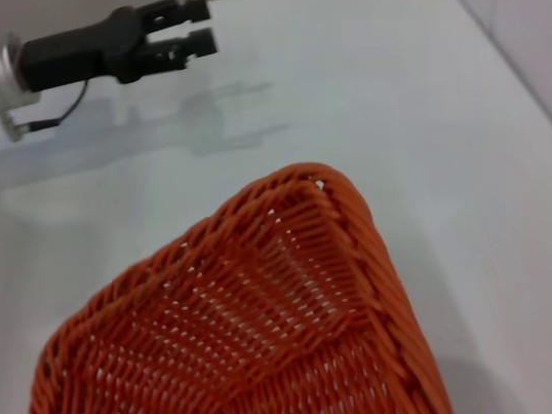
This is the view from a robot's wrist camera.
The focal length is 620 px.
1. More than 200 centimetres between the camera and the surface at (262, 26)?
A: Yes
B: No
B
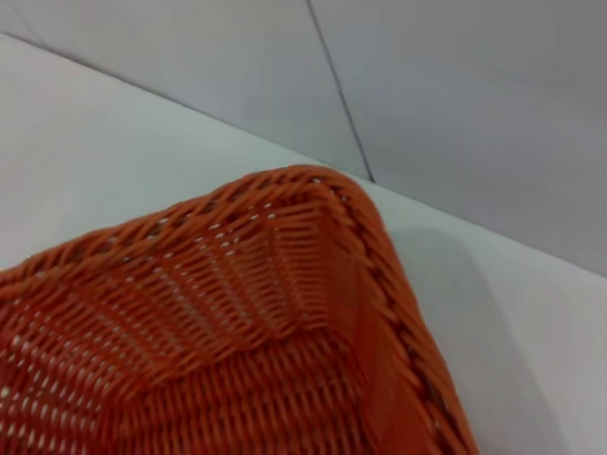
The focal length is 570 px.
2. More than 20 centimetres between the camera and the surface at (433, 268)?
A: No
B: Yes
B
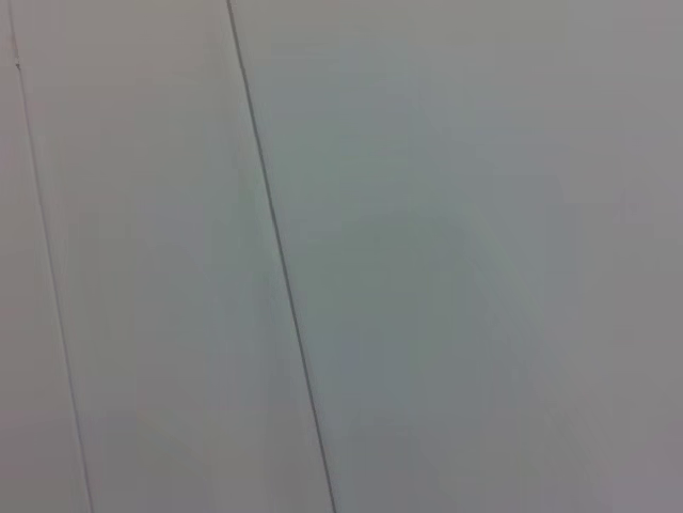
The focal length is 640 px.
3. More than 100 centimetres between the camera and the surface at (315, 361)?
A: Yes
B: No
B
